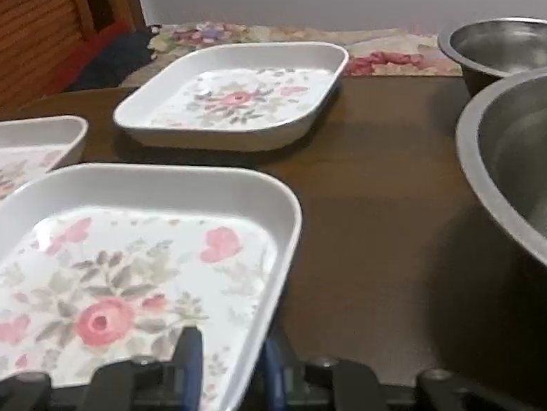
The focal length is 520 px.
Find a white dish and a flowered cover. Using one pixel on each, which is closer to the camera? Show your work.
White dish: pixel (252, 94), depth ≈ 39.1 cm
Flowered cover: pixel (380, 53), depth ≈ 111.0 cm
Comparison: 39.1 < 111.0
Closer to the camera: white dish
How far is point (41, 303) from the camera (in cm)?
19.0
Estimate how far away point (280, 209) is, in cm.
19.2
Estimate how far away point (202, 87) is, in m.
0.420
